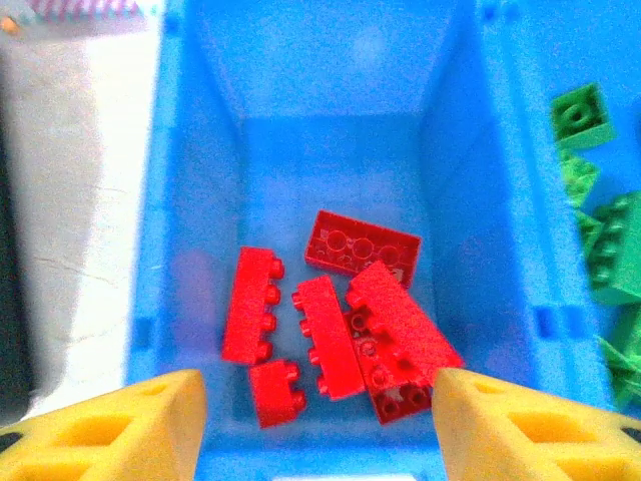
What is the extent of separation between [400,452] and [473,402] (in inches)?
4.74

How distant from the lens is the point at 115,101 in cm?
29.8

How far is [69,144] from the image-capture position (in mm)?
288

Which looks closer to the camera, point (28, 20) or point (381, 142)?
point (381, 142)

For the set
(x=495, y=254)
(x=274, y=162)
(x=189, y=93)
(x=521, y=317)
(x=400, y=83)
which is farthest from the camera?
(x=274, y=162)

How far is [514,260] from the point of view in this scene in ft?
0.479

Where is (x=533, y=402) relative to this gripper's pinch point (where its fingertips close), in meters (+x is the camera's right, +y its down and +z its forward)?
(0.039, -0.006, -0.021)

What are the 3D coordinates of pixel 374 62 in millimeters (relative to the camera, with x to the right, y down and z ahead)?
(36, -108, 236)

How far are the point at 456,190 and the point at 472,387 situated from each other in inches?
5.67

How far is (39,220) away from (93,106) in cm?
9.5

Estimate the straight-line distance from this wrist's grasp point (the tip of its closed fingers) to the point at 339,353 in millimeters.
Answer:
119

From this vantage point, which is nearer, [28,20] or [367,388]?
[367,388]

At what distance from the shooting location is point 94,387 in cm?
24.0

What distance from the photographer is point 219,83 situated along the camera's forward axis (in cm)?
23.0

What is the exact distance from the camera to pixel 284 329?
0.798ft

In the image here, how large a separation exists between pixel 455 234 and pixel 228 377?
0.482 feet

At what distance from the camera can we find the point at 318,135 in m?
0.279

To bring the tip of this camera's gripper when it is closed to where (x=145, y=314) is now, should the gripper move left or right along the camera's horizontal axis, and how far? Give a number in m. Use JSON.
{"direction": "left", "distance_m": 0.062}

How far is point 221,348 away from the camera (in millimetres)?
212

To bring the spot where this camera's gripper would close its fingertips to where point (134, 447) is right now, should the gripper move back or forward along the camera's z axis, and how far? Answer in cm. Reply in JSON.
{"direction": "back", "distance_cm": 3.3}

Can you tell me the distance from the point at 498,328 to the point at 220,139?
17.6 cm

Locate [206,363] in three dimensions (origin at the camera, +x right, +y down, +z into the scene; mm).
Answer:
(-52, 58, 188)

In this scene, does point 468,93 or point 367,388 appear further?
point 367,388

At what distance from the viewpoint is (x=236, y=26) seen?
0.204 m

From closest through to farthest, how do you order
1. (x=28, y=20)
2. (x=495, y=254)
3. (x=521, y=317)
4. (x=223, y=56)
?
(x=521, y=317), (x=495, y=254), (x=223, y=56), (x=28, y=20)

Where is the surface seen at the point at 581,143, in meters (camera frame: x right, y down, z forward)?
(0.178, -0.066, 0.261)

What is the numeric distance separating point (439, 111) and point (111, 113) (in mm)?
236
